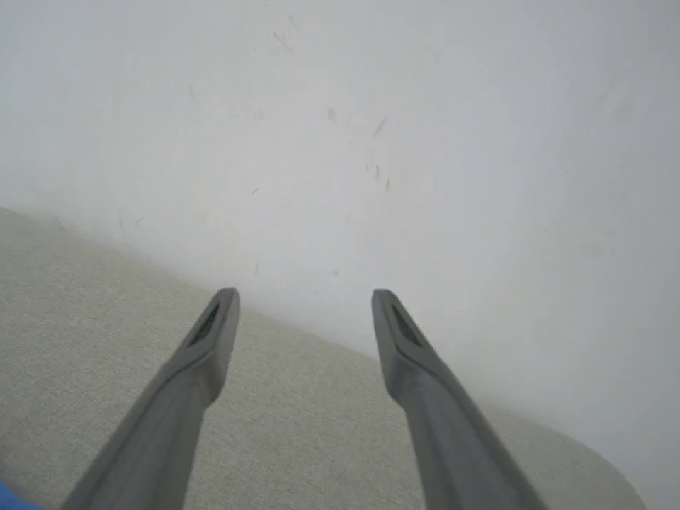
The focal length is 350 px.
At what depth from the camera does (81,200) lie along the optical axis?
596 mm

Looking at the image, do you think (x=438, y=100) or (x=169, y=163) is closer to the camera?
(x=438, y=100)

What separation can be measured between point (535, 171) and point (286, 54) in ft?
1.052

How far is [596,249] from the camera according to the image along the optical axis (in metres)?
0.436

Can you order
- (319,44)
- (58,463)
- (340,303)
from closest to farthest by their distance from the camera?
(58,463), (319,44), (340,303)

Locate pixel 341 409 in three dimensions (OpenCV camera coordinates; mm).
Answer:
(0, 153, 346)

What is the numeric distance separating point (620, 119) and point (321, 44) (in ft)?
1.070

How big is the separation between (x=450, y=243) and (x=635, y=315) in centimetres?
24.1

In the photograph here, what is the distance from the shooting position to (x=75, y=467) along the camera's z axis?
0.718ft

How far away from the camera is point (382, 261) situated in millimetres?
508

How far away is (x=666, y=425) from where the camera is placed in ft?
1.696

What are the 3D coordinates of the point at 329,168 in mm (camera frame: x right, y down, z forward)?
(-16, -114, 465)

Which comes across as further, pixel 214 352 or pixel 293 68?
pixel 293 68

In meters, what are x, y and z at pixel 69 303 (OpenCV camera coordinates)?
(-0.286, 0.052, 0.341)

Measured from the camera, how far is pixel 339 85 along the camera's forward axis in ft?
1.364

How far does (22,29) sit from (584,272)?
86.8 cm

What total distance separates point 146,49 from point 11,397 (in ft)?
1.449

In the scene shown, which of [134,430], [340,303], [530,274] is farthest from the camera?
[340,303]

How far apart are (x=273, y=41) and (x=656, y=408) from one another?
0.709m

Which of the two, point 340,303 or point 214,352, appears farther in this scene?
point 340,303

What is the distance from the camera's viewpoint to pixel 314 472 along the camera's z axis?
28.0 cm

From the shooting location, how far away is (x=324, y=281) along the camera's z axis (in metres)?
0.548

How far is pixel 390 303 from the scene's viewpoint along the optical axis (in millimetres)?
101
